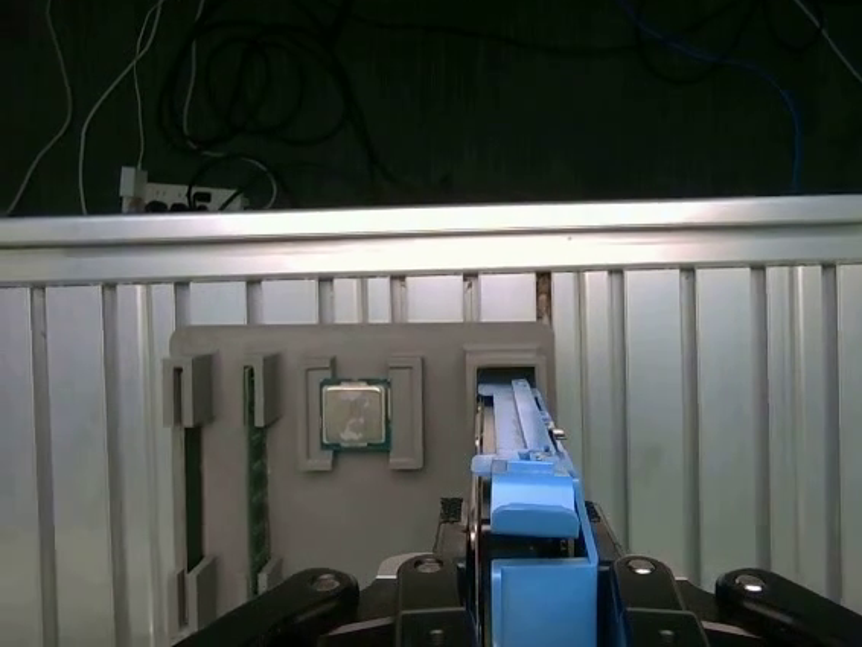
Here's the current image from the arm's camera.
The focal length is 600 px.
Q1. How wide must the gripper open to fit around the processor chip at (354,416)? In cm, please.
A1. 3.5cm

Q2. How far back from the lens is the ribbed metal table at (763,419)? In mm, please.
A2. 334mm

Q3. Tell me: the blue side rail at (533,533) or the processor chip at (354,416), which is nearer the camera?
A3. the blue side rail

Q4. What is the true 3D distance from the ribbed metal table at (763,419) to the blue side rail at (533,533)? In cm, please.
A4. 25.8cm

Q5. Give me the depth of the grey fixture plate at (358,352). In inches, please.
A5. 12.6in

